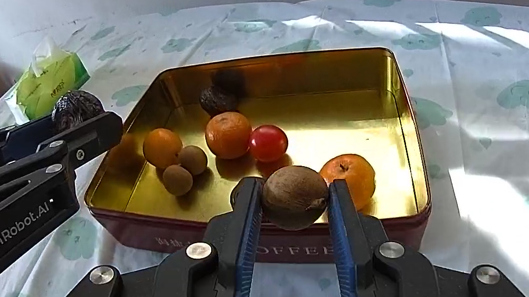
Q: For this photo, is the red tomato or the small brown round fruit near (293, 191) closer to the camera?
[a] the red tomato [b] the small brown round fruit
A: [b] the small brown round fruit
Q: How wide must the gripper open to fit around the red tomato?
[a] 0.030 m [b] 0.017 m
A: [a] 0.030 m
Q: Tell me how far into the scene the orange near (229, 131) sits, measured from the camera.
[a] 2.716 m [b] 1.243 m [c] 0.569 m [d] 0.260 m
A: [d] 0.260 m
